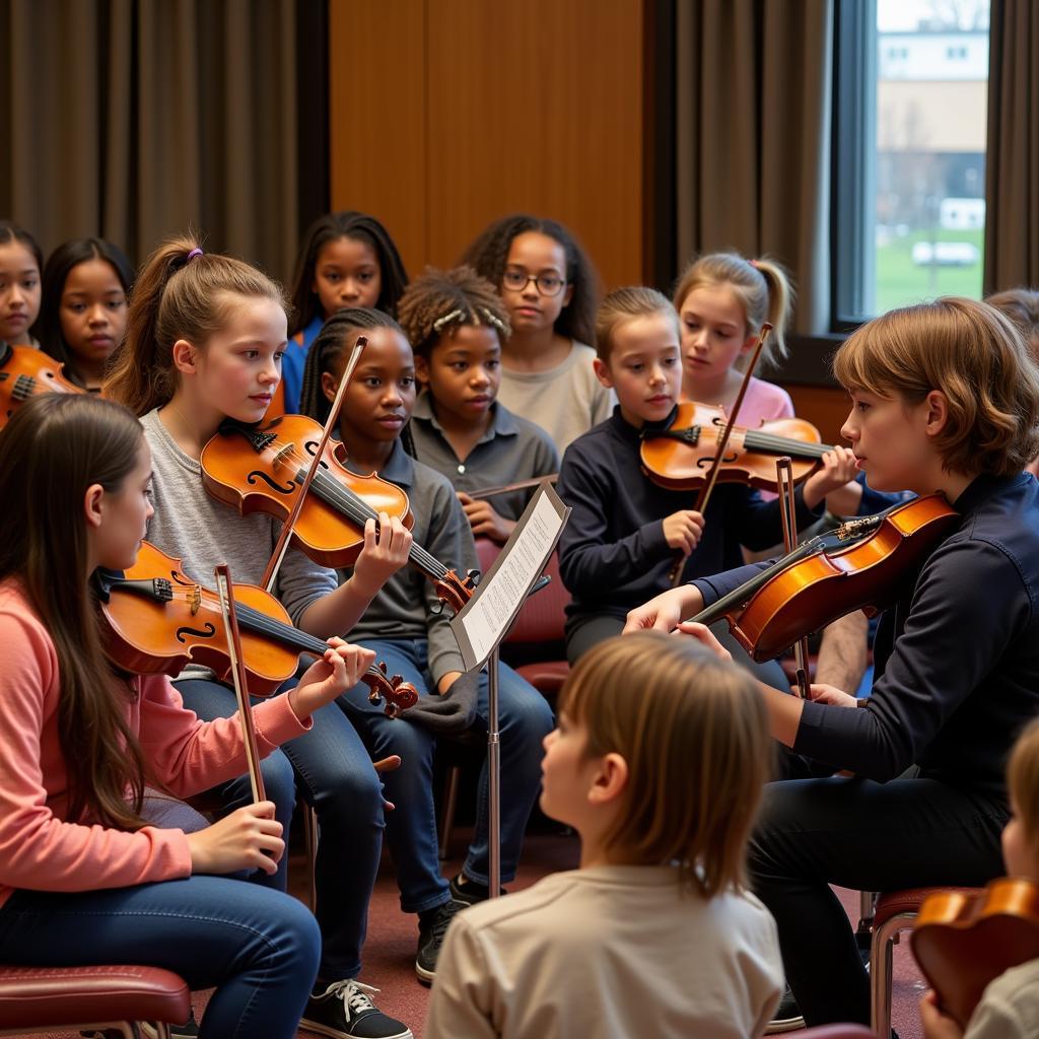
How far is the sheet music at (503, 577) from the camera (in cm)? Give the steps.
Opposite edges: (562, 500), (461, 657)
Physical size ≈ 27.5 cm
Size in pixels = √((562 - 461)² + (657 - 500)²) = 187 px
Focal length ≈ 3750 px
Distance from the camera = focal length × physical size / size in pixels = 3750 × 27.5 / 187 = 551.5 cm
